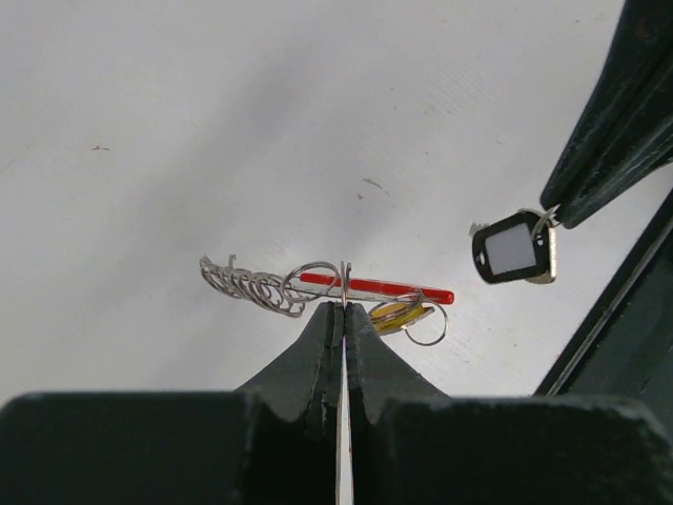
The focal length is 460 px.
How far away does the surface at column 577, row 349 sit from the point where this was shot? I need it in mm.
419 millimeters.
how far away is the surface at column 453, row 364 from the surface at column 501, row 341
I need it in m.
0.050 meters.
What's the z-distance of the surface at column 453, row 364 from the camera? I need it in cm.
39.2 centimeters.
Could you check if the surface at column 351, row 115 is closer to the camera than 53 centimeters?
Yes.
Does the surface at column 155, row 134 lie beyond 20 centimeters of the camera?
Yes.
